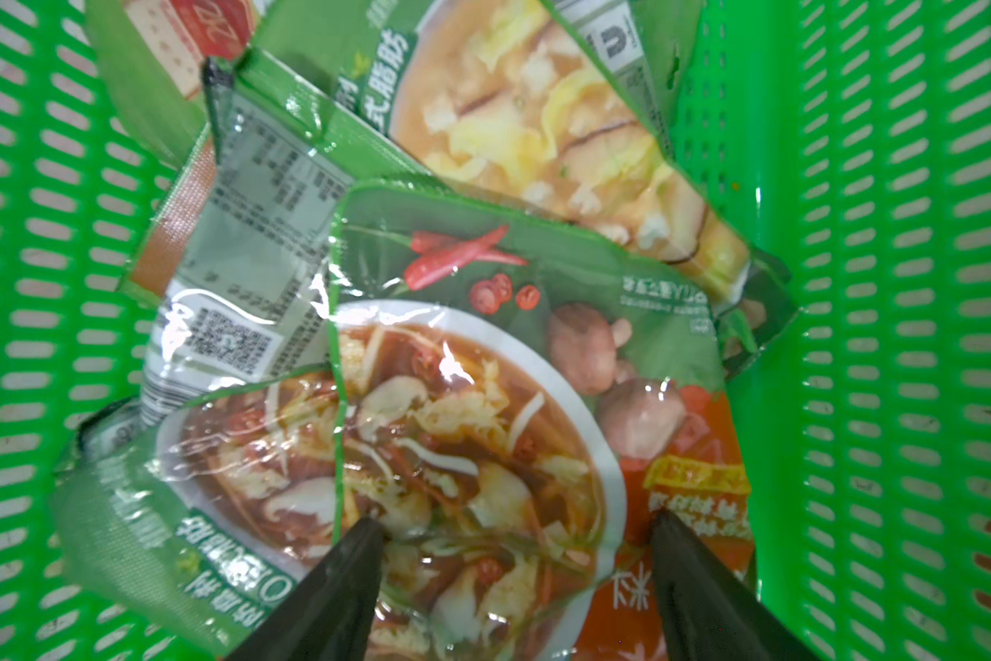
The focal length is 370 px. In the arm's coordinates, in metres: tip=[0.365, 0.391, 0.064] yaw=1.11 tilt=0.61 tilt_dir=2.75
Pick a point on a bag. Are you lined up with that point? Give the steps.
Bag: pixel (447, 285)
Where the gripper would land if lowered vertically: (513, 534)
Offset right in the picture ≈ -0.012 m
Offset up in the picture ≈ 0.053 m
Picture right, in the arm's axes = (cos(yaw), sin(yaw)) = (cos(1.11), sin(1.11)) = (0.445, 0.896)
Picture up, in the arm's axes = (-sin(yaw), cos(yaw)) = (-0.896, 0.445)
Move = offset right * picture right + offset up * picture up = -0.012 * (0.445, 0.896) + 0.053 * (-0.896, 0.445) = (-0.053, 0.013) m
New position = tip + move = (0.365, 0.391) + (-0.053, 0.013) = (0.312, 0.404) m
Distance to move = sqrt((-0.053)^2 + 0.013^2) = 0.055 m
Lined up (within 0.02 m)? 0.055 >= 0.02, so no
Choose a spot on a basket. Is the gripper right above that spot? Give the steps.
Basket: pixel (859, 129)
Where the gripper would land if lowered vertically: (513, 534)
Offset right in the picture ≈ 0.101 m
Offset up in the picture ≈ 0.106 m
Picture right, in the arm's axes = (cos(yaw), sin(yaw)) = (cos(1.11), sin(1.11)) = (0.445, 0.896)
Picture up, in the arm's axes = (-sin(yaw), cos(yaw)) = (-0.896, 0.445)
Move = offset right * picture right + offset up * picture up = 0.101 * (0.445, 0.896) + 0.106 * (-0.896, 0.445) = (-0.050, 0.138) m
New position = tip + move = (0.365, 0.391) + (-0.050, 0.138) = (0.315, 0.529) m
Distance to move = sqrt((-0.050)^2 + 0.138^2) = 0.147 m
Lined up (within 0.02 m)? 0.147 >= 0.02, so no
